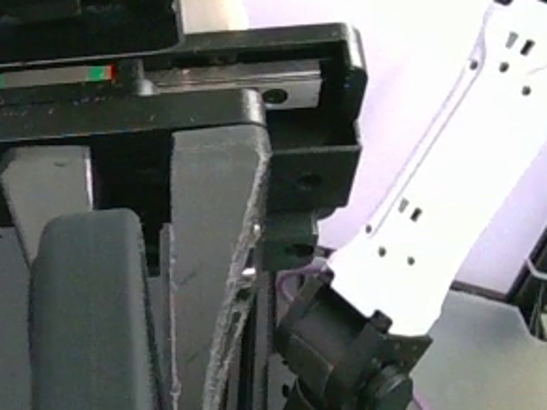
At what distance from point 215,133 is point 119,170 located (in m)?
0.02

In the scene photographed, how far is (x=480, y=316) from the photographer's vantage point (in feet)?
2.64

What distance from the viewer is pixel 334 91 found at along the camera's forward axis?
178 millimetres

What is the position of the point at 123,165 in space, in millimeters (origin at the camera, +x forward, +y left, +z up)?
(160, 33, 9)

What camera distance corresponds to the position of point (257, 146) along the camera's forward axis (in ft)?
0.51

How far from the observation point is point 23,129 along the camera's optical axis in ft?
0.50

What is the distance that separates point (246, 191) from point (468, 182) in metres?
0.31

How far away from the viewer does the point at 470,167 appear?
44.2 cm

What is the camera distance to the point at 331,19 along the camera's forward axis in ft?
2.33

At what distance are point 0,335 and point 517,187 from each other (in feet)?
1.72

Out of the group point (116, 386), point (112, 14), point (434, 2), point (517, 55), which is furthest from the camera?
point (434, 2)

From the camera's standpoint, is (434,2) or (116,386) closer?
(116,386)

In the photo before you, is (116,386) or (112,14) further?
(112,14)

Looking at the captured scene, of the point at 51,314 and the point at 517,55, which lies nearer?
the point at 51,314

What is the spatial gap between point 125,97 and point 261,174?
3.4 cm

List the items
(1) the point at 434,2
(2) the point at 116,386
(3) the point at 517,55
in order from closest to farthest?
1. (2) the point at 116,386
2. (3) the point at 517,55
3. (1) the point at 434,2

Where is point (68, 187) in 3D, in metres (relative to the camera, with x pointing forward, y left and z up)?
(0.150, 0.042, 0.004)

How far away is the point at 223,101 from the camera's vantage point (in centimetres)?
15.8

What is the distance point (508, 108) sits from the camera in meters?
0.43

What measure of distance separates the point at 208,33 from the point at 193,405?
3.25 inches

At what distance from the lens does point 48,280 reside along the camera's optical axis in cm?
8.4

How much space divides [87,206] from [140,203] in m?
0.02

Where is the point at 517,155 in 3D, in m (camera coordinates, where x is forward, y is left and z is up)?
(0.442, -0.133, 0.026)
